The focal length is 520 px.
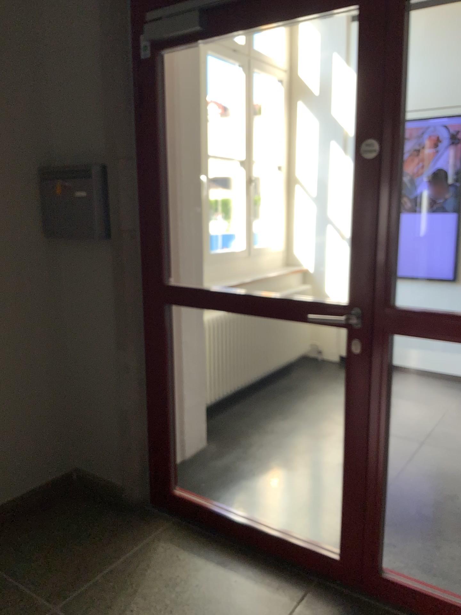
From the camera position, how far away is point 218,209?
4.03 meters

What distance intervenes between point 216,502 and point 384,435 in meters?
0.98

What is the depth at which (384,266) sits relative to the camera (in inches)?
68.0

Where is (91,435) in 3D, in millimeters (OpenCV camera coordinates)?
(-727, 669, 2691)

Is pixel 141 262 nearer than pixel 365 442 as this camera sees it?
No

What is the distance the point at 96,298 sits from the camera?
98.3 inches

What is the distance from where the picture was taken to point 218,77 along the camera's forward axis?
3.89 metres

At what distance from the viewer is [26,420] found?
8.25ft

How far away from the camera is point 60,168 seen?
92.7 inches

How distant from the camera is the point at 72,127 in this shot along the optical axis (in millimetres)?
2402

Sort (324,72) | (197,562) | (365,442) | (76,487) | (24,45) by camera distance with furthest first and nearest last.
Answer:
1. (324,72)
2. (76,487)
3. (24,45)
4. (197,562)
5. (365,442)

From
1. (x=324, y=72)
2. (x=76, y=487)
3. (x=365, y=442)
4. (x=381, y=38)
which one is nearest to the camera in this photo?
(x=381, y=38)

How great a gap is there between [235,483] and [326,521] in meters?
0.55

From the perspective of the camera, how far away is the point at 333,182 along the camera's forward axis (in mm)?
4551

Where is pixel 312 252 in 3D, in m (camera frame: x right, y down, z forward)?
(0.74, -0.49, 4.79)

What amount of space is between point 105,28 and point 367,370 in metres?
1.72

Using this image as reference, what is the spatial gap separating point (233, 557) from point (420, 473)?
1.23 m

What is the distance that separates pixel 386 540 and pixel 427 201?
2.72 metres

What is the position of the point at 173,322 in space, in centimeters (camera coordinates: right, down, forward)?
(-30, 8, 268)

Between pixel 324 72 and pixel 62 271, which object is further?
pixel 324 72

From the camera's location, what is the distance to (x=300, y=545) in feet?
6.84

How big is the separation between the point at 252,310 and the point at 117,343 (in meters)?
0.75

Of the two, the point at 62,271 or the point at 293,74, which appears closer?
the point at 62,271
